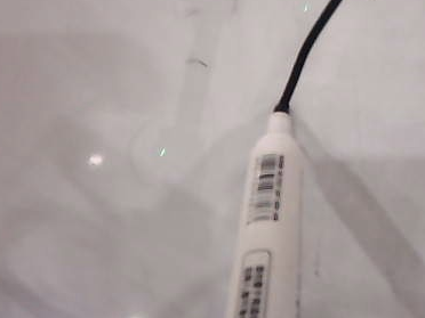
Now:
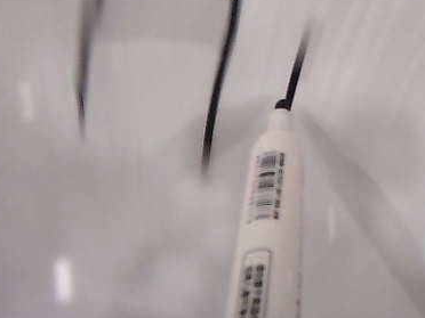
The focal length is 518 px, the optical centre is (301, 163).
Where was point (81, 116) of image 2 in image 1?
hidden
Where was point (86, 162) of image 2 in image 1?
hidden
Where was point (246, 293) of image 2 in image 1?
on the gripper
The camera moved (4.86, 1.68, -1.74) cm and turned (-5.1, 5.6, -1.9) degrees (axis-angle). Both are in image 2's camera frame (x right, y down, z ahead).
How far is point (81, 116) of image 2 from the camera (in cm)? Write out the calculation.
Same point in image 1: hidden, so can't triangulate
Depth by eye ≈ 20.0 cm
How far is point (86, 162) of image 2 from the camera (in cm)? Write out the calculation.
Same point in image 1: hidden, so can't triangulate
Depth by eye ≈ 21.0 cm
